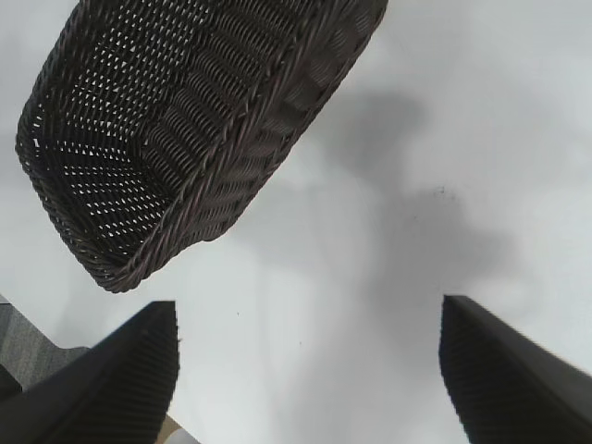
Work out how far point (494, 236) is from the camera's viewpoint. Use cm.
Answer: 28.2
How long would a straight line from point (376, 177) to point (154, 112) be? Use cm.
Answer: 20.2
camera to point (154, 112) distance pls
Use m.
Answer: 0.403
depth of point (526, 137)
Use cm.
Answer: 28.4
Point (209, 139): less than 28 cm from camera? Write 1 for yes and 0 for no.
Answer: 0
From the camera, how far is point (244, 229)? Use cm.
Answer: 36.3
